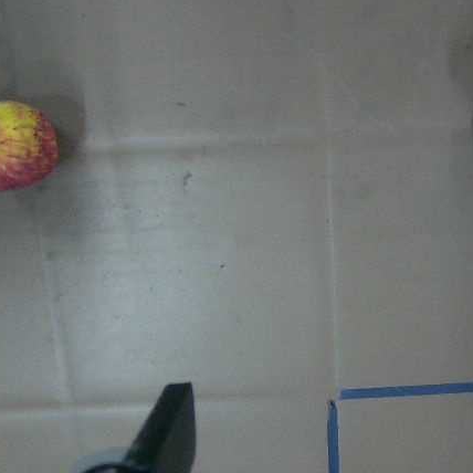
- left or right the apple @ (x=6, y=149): Left
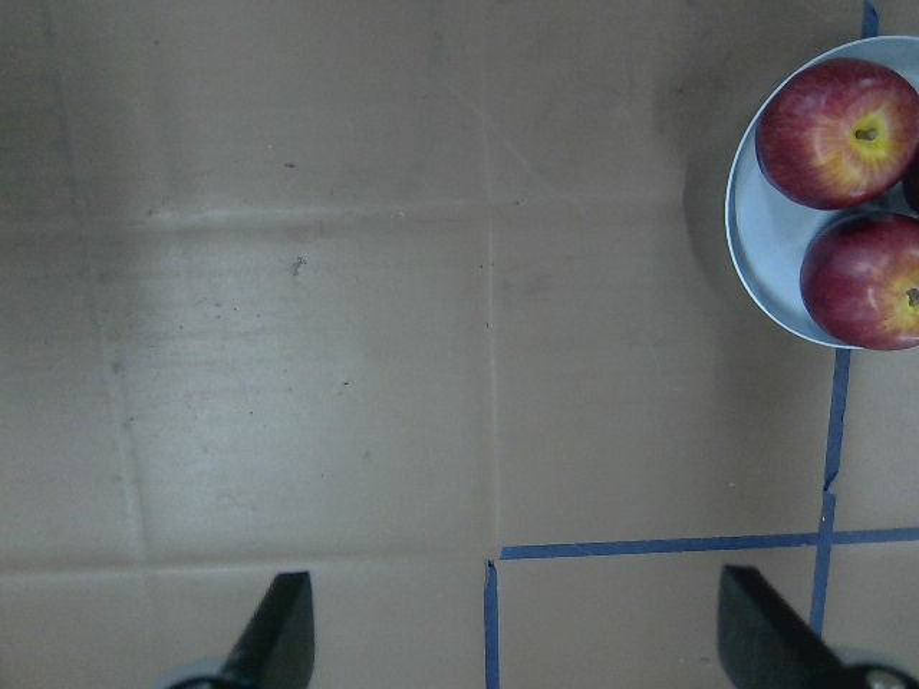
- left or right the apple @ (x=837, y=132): Right
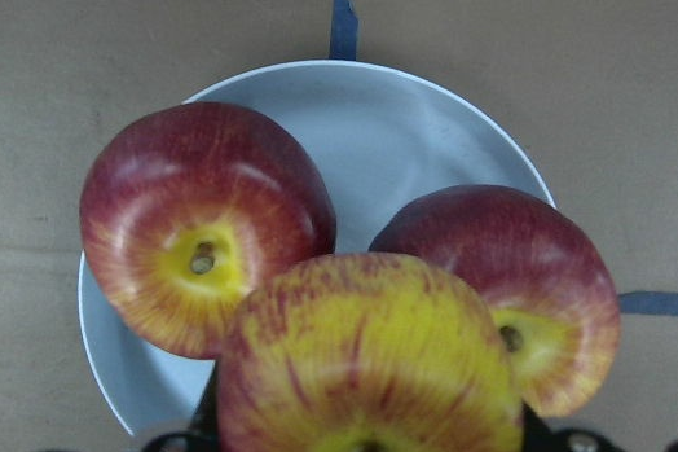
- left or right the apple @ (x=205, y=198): Left
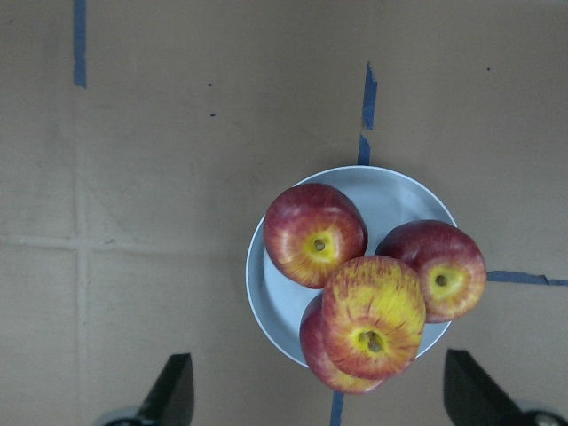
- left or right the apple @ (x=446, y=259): Right
